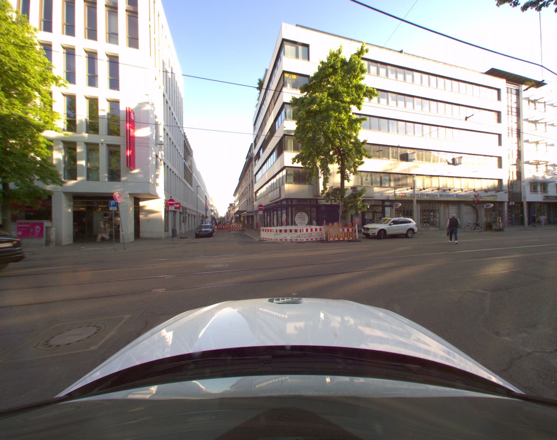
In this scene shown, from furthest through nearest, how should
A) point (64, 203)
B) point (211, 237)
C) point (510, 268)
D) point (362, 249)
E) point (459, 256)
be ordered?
point (211, 237), point (64, 203), point (362, 249), point (459, 256), point (510, 268)

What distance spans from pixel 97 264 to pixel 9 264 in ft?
7.04

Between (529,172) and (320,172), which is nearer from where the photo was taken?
(320,172)

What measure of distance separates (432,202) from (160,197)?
30.7m

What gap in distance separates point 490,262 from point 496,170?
31.5 meters

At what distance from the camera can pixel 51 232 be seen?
1431 centimetres

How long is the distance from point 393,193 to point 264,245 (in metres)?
17.4

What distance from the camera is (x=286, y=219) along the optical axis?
20633 mm

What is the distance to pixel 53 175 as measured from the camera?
13.2 m

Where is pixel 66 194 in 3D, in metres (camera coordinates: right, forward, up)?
(-15.90, 15.37, 1.79)

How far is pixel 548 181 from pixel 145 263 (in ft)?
170

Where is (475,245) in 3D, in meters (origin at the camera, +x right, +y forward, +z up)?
(10.31, 11.10, -1.40)

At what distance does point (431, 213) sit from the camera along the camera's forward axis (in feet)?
83.9

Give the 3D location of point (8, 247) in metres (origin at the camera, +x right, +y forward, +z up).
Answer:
(-8.18, 6.22, -0.85)

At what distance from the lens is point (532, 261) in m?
6.95

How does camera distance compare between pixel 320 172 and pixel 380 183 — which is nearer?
pixel 320 172

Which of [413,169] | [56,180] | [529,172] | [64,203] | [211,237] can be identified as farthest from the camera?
[529,172]

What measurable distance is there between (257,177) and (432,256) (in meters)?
30.6

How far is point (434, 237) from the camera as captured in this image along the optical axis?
16454 millimetres

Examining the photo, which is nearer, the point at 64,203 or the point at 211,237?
the point at 64,203

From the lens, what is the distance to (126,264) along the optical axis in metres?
7.84

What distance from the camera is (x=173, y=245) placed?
15.1 meters

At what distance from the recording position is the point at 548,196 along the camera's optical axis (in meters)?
31.4
